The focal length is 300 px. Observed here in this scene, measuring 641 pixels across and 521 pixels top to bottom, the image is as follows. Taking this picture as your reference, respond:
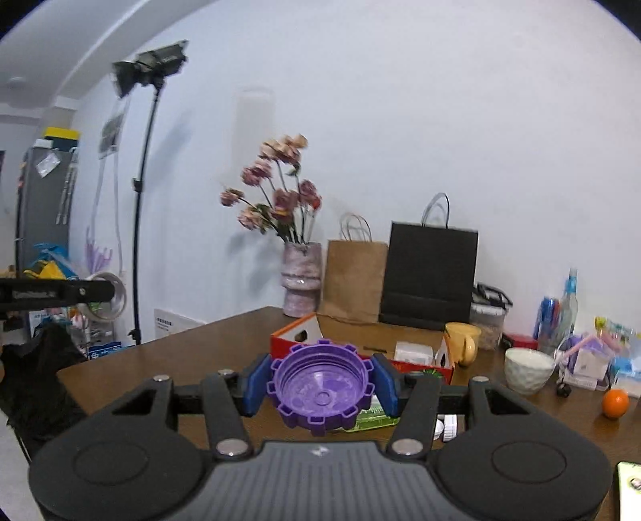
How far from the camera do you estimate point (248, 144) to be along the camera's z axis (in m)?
1.095

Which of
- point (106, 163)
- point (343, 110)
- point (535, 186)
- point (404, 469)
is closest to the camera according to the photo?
point (404, 469)

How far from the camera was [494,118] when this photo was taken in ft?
2.360

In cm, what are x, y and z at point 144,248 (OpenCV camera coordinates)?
(-99.1, -22.7, 144.3)

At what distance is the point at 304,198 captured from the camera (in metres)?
0.817

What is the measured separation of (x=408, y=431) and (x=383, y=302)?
0.792m

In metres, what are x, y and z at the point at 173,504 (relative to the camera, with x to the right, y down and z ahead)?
(-0.025, 0.036, 0.036)

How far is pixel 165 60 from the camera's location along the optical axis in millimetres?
779

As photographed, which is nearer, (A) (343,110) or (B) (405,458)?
(B) (405,458)

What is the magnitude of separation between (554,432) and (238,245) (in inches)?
47.18

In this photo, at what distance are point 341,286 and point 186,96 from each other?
4.319 feet

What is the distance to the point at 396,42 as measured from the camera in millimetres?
796

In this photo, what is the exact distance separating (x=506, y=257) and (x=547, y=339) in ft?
0.911

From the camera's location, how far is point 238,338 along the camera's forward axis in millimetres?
718

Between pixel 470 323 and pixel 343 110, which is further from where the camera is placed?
pixel 343 110

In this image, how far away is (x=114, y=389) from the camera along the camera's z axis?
0.388m

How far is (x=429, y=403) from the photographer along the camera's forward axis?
0.076m

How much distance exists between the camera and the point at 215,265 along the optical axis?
4.020ft

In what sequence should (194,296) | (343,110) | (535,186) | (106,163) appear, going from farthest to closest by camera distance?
(106,163), (194,296), (343,110), (535,186)

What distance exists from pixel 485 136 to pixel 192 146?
49.25 inches

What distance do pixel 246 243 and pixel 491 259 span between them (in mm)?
884

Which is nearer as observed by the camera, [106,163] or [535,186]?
[535,186]

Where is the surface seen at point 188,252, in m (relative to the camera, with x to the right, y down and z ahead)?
(-0.619, -0.173, 1.287)
